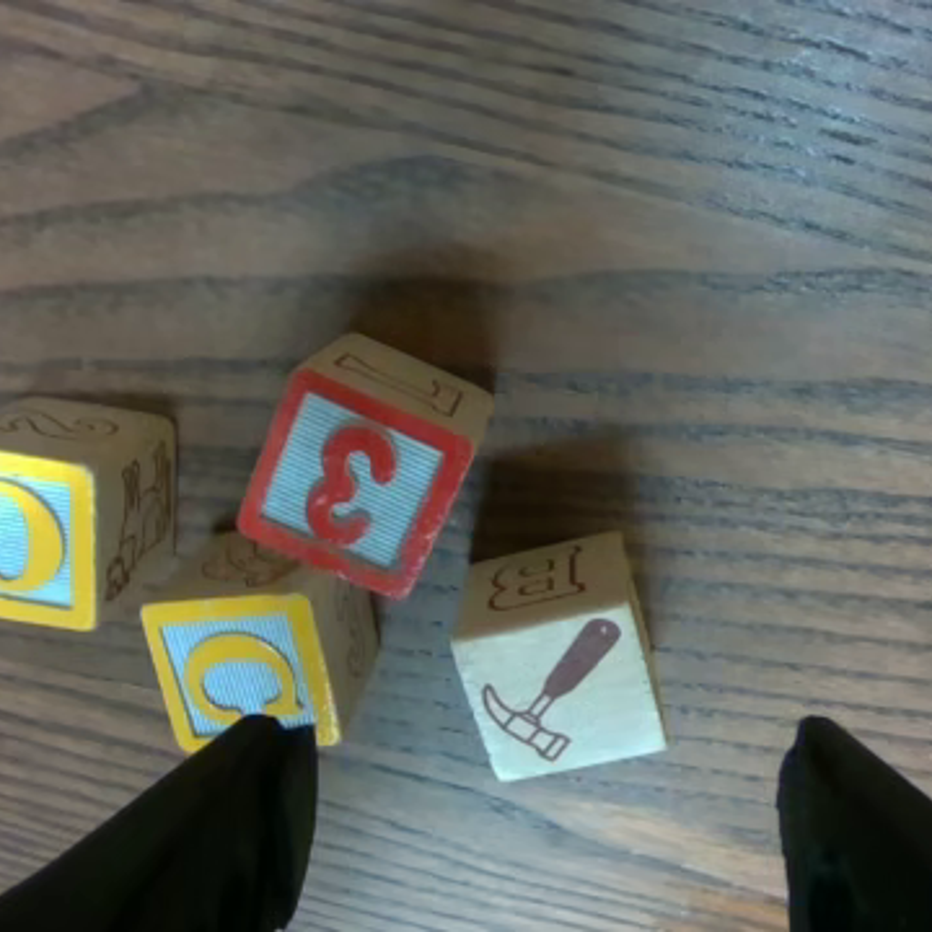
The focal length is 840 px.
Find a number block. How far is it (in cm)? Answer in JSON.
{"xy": [45, 482], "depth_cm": 13.2}
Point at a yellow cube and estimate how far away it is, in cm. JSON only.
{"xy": [260, 625], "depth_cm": 13.8}
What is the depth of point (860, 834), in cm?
7.1
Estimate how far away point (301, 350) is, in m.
0.154
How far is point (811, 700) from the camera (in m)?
0.170
